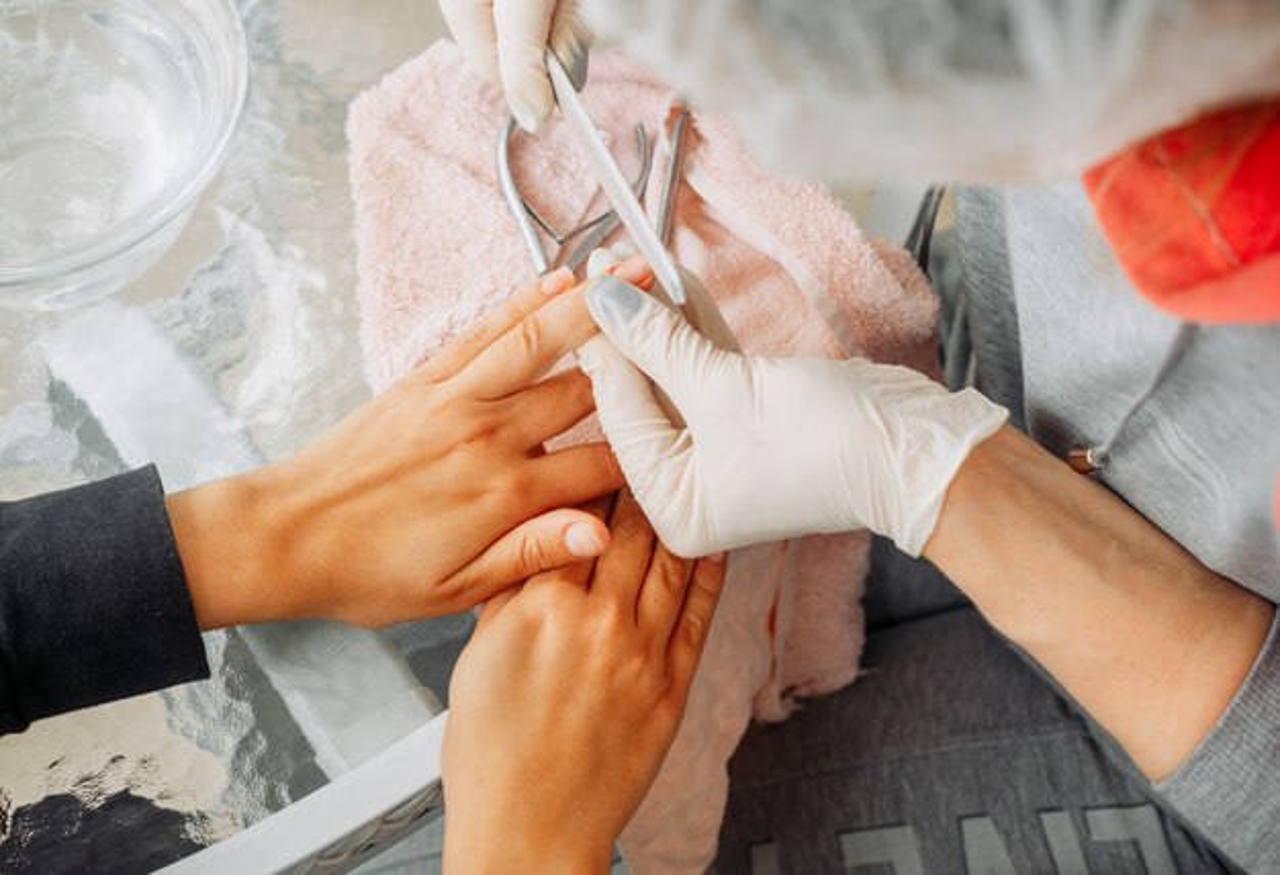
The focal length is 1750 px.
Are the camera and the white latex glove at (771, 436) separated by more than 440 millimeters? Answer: yes
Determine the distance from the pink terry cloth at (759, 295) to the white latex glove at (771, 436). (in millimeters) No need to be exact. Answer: 81 millimeters
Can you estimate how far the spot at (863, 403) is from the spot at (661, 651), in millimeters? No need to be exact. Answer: 108 millimeters
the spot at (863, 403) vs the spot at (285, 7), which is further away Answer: the spot at (285, 7)
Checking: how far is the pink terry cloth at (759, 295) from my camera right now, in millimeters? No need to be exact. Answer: 623 millimeters
